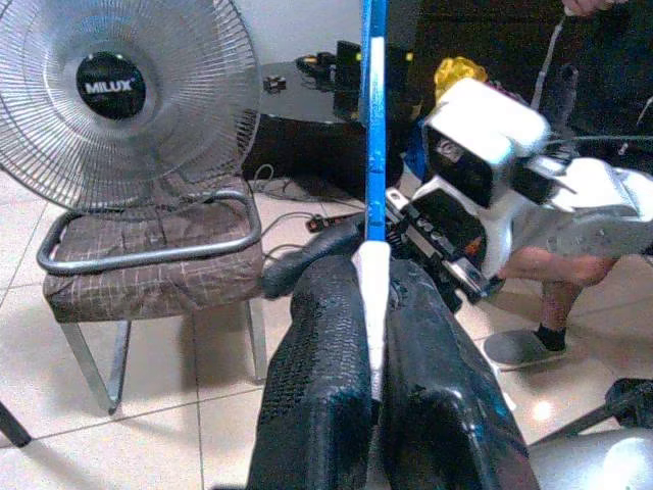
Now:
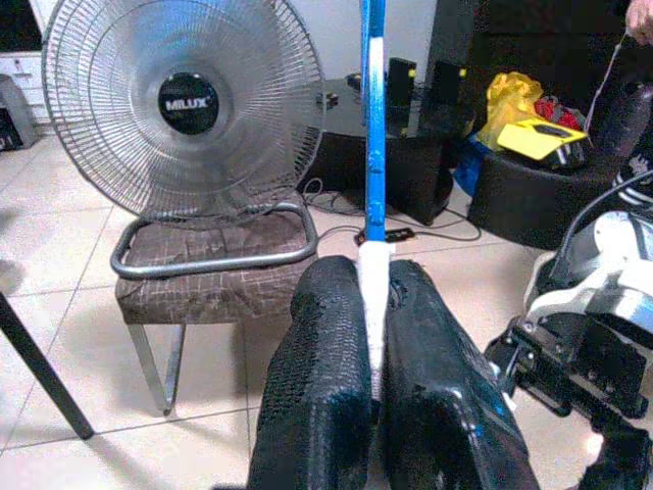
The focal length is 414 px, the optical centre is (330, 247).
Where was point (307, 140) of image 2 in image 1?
[245, 125]
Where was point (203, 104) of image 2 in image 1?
[128, 87]
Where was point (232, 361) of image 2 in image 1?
[180, 355]
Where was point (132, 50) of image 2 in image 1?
[42, 26]
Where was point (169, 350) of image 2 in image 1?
[110, 348]
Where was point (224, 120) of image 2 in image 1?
[153, 105]
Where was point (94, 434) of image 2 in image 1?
[31, 440]
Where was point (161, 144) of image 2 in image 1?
[84, 129]
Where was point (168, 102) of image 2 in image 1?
[88, 84]
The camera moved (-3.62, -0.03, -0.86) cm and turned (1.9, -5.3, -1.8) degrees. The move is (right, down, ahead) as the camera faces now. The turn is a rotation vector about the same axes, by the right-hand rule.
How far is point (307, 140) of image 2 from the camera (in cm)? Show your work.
In image 1: (245, 125)
Lens distortion: small
Without the rotation = (245, 125) rotated by (-1.9, 5.3, 1.8) degrees = (288, 139)
Disparity in x = 288 - 307 = -19 px
Pixels from centre = 288 - 330 = -42 px
Depth = (focal length * move right - pixels from centre * move ahead) / disparity = (414 * (-3.62) - (-42) * (-0.86)) / (-19) = (-1498.68 - 36.12) / (-19) = -1534.8 / (-19) = 80.8 cm
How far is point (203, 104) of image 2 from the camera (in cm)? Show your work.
In image 1: (128, 87)
Lens distortion: small
Without the rotation = (128, 87) rotated by (-1.9, 5.3, 1.8) degrees = (180, 103)
Disparity in x = 180 - 203 = -23 px
Pixels from centre = 180 - 330 = -150 px
Depth = (focal length * move right - pixels from centre * move ahead) / disparity = (414 * (-3.62) - (-150) * (-0.86)) / (-23) = (-1498.68 - 129) / (-23) = -1627.68 / (-23) = 70.8 cm
